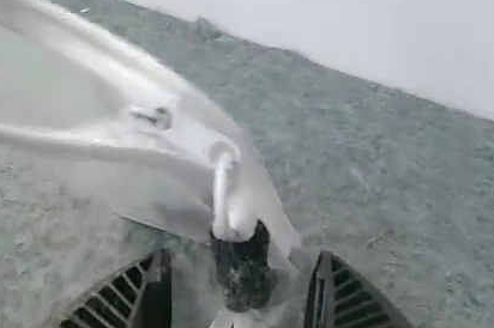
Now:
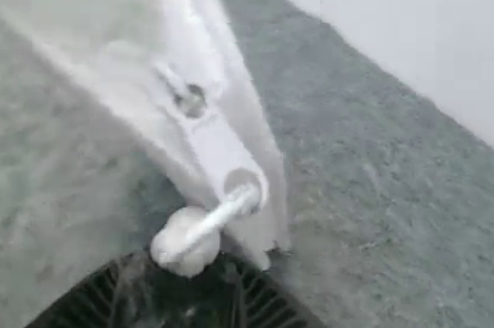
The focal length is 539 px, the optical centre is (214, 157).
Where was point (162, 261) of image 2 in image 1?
moved
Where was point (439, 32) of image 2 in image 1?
[386, 28]
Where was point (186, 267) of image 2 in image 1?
moved
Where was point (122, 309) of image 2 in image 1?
on the gripper
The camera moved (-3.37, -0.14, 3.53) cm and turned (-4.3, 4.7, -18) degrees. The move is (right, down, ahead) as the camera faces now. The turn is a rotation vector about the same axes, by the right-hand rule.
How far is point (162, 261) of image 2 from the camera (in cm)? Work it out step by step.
In image 1: it moved, so can't triangulate
Depth by eye ≈ 11.9 cm
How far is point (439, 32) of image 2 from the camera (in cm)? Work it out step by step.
In image 1: (386, 28)
Lens distortion: small
Without the rotation = (386, 28) rotated by (4.3, -4.7, 18) degrees = (379, 42)
Shift in x = 379 - 439 = -60 px
Pixels from centre = 379 - 214 = 165 px
Depth = (focal length * move right - pixels from centre * move ahead) / shift = (539 * (-3.37) - 165 * 3.53) / (-60) = (-1816.43 - 582.45) / (-60) = -2398.88 / (-60) = 40.0 cm
